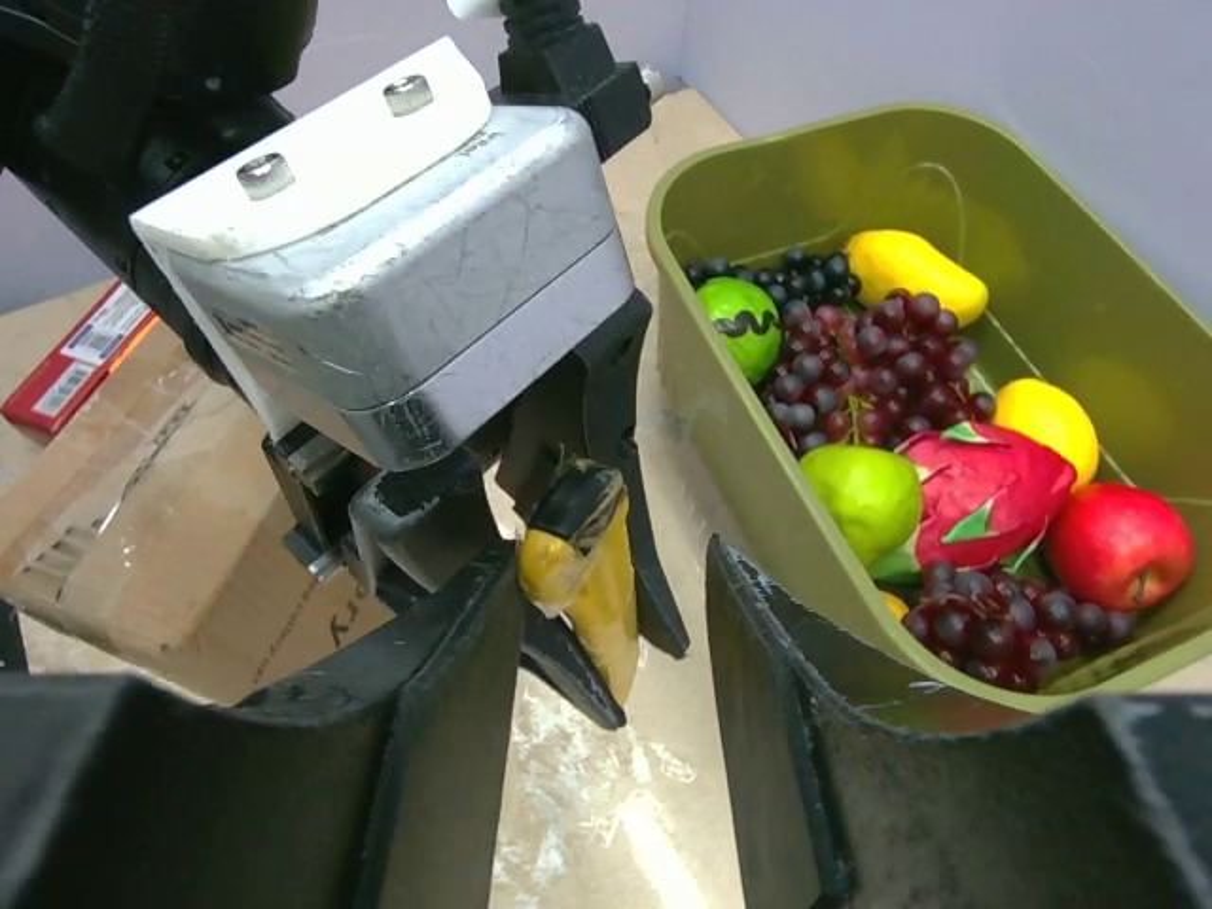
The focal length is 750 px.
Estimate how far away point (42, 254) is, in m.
0.609
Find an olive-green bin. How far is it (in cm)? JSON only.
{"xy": [1080, 317], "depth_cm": 49.5}
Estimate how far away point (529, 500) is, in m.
0.208
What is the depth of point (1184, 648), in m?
0.328
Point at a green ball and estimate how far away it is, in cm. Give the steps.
Location: (743, 311)
Opposite edges: (721, 277), (773, 363)
Span in the image = sqrt((773 - 721)^2 + (363 - 277)^2) = 100 px
Physical span ≈ 6.8 cm
Distance = focal length * physical span / span in the image = 750 * 6.8 / 100 = 51.0 cm
